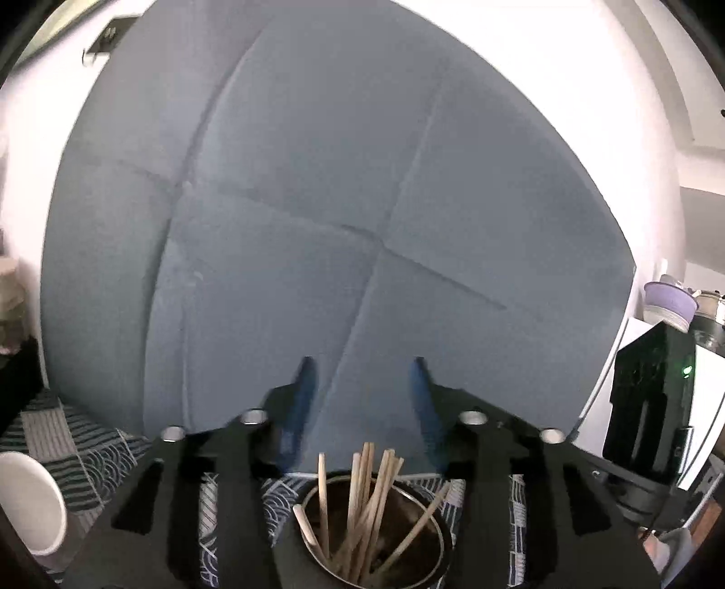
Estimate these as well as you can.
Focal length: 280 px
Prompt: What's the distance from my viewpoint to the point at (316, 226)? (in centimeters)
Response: About 24.7 cm

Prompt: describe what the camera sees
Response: A two-fingered gripper is at a dark cup of thin wooden sticks on a black-and-white patterned cloth, with a big creased grey panel behind it and a white cup off to the left.

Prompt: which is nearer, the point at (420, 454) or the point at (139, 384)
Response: The point at (139, 384)

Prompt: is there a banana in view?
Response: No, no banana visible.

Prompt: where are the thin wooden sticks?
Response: They're standing in the dark round cup between the gripper fingers.

